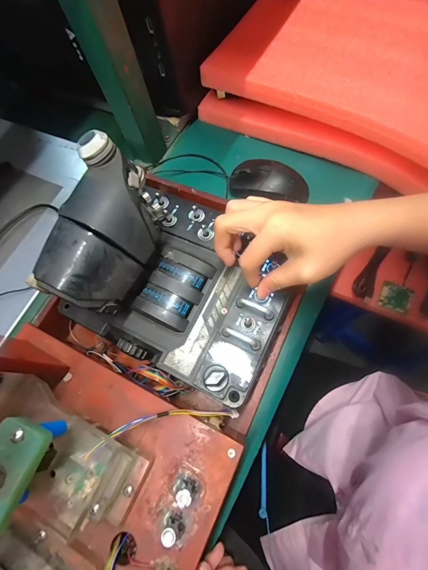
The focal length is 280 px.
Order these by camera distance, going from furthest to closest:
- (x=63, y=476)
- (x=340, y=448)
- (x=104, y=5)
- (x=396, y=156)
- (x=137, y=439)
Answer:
(x=340, y=448) > (x=396, y=156) > (x=104, y=5) > (x=137, y=439) > (x=63, y=476)

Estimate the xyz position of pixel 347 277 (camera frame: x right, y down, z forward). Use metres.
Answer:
(0.274, -0.015, 0.574)

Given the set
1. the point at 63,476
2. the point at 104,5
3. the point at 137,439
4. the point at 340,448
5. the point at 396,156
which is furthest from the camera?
the point at 340,448

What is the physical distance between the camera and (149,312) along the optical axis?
284mm

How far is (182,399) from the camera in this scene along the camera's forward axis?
12.26 inches

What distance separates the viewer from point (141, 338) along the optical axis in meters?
0.288

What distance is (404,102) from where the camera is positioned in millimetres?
340

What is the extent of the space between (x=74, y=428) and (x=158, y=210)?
215mm

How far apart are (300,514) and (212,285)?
37.4 centimetres

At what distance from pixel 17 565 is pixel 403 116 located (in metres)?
0.567

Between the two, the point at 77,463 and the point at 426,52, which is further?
the point at 426,52

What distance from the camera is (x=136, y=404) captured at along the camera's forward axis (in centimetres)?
25.2

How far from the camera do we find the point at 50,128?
23.44 inches

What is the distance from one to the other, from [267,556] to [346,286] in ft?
1.596

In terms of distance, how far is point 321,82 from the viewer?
1.177ft

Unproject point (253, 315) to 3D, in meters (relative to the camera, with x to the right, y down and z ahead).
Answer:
(0.040, 0.031, 0.279)

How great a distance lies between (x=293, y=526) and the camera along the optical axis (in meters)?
0.413

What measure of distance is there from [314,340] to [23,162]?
3.129ft

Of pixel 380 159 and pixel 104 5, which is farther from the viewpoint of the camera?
pixel 380 159

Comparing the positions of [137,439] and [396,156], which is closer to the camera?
[137,439]

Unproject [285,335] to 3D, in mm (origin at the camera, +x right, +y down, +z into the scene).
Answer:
(83, 59, 324)

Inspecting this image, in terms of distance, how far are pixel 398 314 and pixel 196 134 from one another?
1.665 feet

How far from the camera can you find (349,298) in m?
0.576
